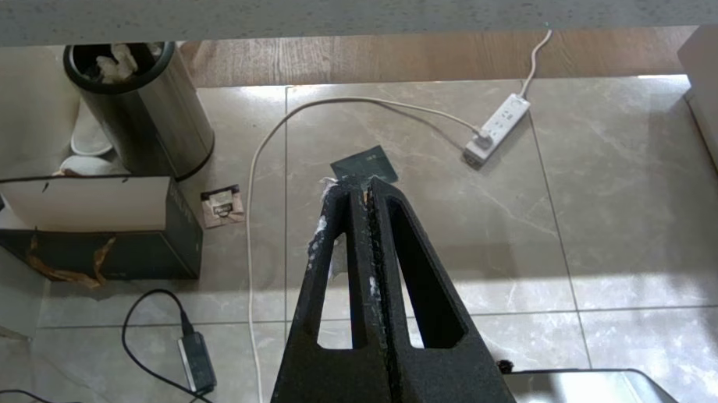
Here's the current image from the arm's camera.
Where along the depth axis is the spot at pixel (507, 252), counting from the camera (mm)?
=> around 1133 mm
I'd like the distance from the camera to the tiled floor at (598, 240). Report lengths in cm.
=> around 115.9 cm
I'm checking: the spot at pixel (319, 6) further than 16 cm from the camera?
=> yes
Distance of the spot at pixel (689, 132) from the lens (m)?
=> around 1.306 m
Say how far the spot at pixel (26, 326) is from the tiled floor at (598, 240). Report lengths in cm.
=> around 121.7 cm
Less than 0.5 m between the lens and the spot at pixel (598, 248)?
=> no
